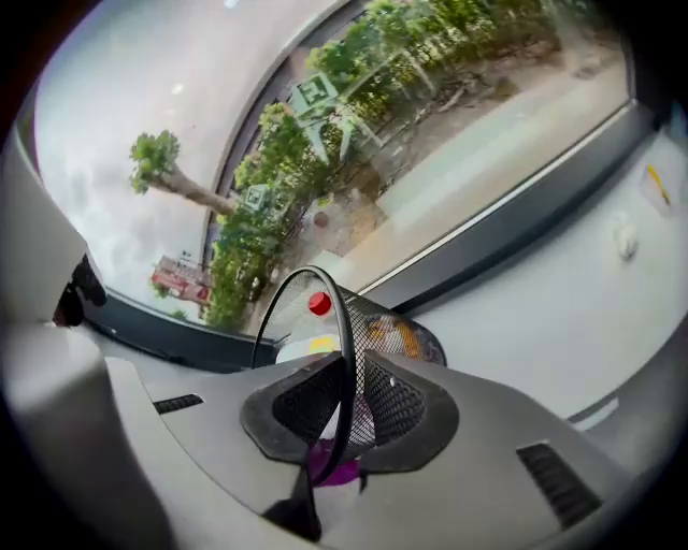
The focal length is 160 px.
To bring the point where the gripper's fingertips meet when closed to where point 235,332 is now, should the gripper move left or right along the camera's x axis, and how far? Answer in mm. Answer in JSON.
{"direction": "left", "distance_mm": 490}

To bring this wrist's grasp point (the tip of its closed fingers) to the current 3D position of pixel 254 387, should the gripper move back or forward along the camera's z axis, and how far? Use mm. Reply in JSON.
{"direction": "back", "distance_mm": 49}

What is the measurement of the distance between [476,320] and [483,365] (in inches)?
3.05

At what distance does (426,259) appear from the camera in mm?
298

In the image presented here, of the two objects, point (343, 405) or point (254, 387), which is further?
point (343, 405)

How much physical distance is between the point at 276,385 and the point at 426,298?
29.9cm

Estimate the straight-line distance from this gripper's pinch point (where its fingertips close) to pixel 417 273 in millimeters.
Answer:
246

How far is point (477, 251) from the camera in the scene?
0.23m

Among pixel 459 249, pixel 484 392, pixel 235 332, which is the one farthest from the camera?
pixel 235 332

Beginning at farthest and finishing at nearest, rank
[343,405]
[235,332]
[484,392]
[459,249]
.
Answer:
[235,332]
[459,249]
[343,405]
[484,392]

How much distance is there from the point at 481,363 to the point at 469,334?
2.12 inches

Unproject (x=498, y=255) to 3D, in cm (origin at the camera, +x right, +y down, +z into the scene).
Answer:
(24.4, -3.1, 21.3)

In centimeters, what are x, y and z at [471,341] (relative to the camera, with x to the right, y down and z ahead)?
(20.9, 11.6, 23.1)

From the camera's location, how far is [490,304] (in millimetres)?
225

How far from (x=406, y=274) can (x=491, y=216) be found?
192mm

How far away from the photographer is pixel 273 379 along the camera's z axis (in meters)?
0.07

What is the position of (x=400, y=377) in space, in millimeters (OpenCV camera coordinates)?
(24, 51, 70)

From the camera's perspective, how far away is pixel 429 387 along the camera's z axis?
59 millimetres

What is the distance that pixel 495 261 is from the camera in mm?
225

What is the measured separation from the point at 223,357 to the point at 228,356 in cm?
2.3

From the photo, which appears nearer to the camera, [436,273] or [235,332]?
[436,273]

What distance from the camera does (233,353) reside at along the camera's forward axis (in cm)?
55.9

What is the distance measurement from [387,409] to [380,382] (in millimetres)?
17

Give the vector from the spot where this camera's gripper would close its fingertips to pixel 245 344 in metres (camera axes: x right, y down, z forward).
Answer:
(-0.449, 0.255, 0.501)

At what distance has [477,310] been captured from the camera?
23.8 cm

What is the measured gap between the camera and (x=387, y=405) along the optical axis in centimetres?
7.6

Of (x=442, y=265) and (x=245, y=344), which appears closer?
(x=442, y=265)
